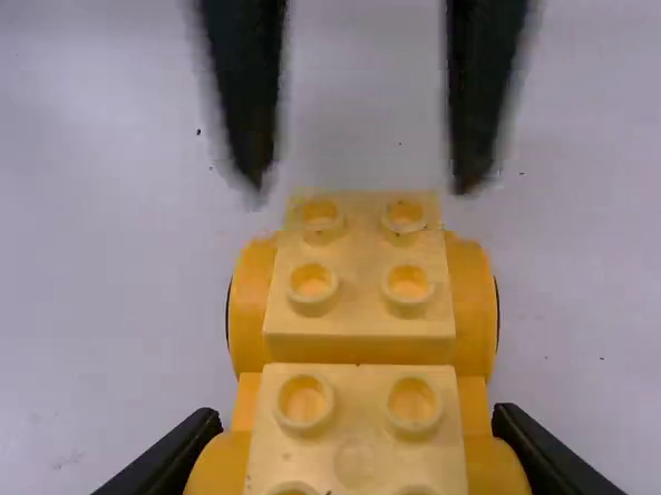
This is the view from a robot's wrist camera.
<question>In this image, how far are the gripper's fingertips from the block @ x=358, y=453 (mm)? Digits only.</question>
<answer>34</answer>
